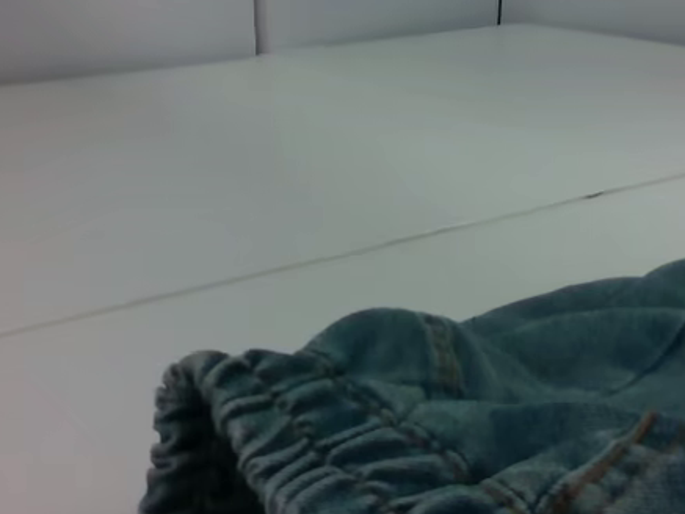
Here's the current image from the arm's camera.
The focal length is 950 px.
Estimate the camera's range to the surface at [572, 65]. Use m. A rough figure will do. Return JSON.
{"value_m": 1.00}
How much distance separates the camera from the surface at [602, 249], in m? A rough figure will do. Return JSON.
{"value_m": 0.50}
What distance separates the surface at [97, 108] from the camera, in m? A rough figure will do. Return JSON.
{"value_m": 0.84}
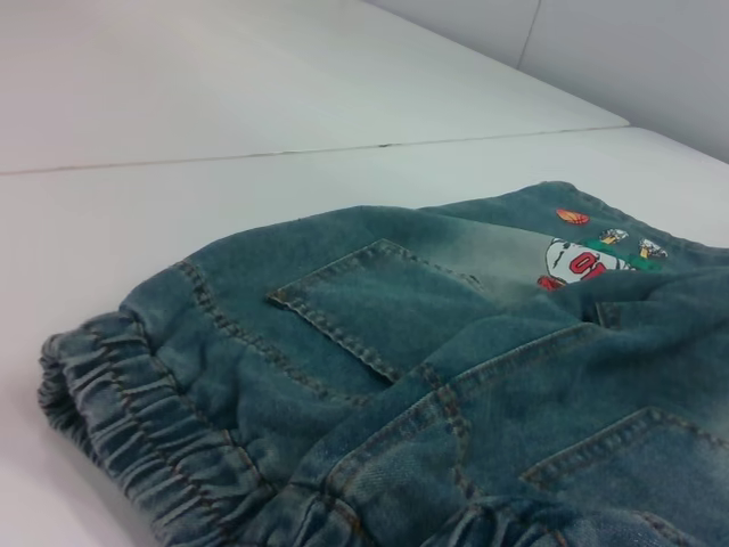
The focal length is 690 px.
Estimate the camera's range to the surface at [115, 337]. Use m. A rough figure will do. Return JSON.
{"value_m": 0.28}
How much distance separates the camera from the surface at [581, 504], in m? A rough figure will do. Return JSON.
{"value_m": 0.30}
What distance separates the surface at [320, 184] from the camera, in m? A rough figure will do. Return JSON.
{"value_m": 0.53}
